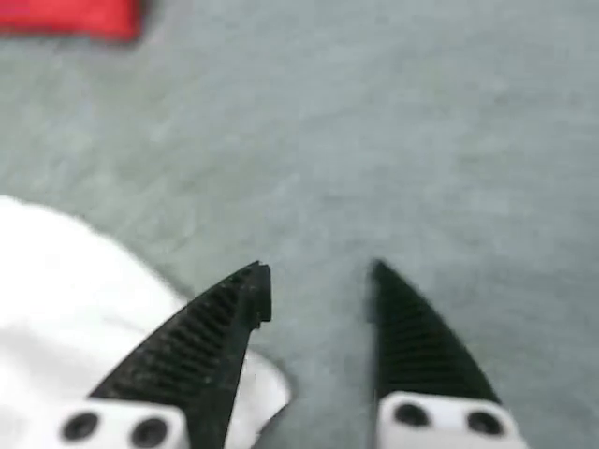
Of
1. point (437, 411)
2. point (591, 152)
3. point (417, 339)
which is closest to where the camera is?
point (437, 411)

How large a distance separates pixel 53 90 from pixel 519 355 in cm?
22.7

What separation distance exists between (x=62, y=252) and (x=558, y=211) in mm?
210

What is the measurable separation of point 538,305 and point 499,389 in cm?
3.9

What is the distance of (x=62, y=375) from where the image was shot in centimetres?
17.6

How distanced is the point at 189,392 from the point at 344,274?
10.5 cm

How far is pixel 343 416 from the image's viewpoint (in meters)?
0.179

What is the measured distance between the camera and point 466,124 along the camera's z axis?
7.06 inches

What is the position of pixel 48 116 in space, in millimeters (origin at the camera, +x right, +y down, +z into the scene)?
(-105, -44, 183)

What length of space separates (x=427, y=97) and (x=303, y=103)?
0.171 ft

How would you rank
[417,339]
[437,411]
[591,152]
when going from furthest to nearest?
[591,152] → [417,339] → [437,411]

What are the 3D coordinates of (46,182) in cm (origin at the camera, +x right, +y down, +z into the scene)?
(-10.6, -1.6, 18.2)

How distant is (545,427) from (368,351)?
3.19 inches

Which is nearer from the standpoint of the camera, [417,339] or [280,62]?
[417,339]

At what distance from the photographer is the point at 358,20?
18.1 centimetres

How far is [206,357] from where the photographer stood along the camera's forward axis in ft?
0.307

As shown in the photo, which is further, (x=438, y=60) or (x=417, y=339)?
(x=438, y=60)

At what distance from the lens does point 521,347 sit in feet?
0.586

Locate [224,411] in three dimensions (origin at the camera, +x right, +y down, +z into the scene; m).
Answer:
(-0.016, 0.043, 0.096)

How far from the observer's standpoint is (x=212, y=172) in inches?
7.12

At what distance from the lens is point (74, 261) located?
182 millimetres

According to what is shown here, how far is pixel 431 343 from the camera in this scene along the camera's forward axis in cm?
9.7

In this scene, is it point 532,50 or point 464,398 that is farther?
point 532,50
